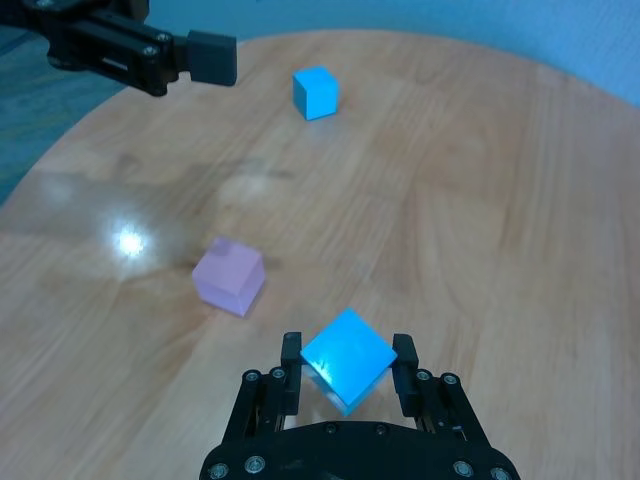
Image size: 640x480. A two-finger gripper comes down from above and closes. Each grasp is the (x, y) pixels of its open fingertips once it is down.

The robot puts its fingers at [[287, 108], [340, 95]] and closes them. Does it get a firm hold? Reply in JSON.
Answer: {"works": true}

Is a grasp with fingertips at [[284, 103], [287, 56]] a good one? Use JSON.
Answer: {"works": false, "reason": "slips"}

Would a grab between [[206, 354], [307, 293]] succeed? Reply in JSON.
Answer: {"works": false, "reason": "slips"}

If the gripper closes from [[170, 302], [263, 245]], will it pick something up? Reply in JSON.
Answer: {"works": true}

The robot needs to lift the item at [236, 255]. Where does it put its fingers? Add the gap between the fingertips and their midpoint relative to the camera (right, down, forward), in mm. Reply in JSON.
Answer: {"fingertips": [[194, 256], [273, 313]], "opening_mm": 67, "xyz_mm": [-55, 26, 246]}

